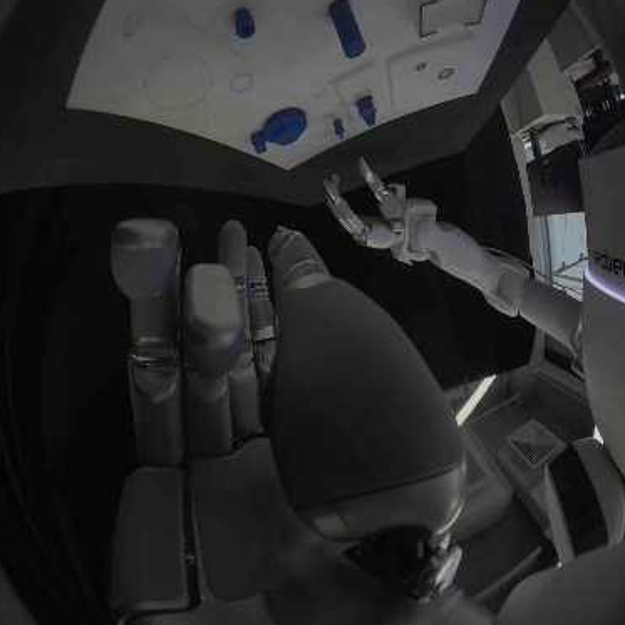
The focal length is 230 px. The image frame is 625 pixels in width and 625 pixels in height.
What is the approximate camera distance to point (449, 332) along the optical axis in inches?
45.70

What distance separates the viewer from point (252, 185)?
0.433 meters

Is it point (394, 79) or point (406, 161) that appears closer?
point (394, 79)

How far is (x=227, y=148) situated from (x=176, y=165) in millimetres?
74

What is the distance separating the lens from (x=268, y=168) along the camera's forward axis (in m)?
0.384

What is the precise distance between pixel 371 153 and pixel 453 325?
3.353ft

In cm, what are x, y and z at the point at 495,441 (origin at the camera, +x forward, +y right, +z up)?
(185.2, 199.7, -114.5)

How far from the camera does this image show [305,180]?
0.516 meters

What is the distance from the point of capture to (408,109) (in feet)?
0.955

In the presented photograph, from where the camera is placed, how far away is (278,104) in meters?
0.219

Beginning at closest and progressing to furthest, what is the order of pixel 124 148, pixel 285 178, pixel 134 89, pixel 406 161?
pixel 134 89 < pixel 124 148 < pixel 285 178 < pixel 406 161

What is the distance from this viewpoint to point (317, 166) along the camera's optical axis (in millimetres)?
450

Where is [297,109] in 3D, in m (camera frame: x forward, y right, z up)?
(0.237, -0.017, 0.203)

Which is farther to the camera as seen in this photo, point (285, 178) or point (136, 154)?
point (285, 178)

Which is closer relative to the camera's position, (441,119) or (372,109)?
(372,109)

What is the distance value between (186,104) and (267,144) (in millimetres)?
154

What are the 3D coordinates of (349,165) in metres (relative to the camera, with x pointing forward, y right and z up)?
(0.492, 0.091, 0.284)

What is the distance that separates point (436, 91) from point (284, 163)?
279mm

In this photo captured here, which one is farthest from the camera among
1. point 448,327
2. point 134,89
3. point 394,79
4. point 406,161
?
point 448,327

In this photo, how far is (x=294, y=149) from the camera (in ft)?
1.124

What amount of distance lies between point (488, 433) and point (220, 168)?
9.785 ft

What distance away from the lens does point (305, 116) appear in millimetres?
252

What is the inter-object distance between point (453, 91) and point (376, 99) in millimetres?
139
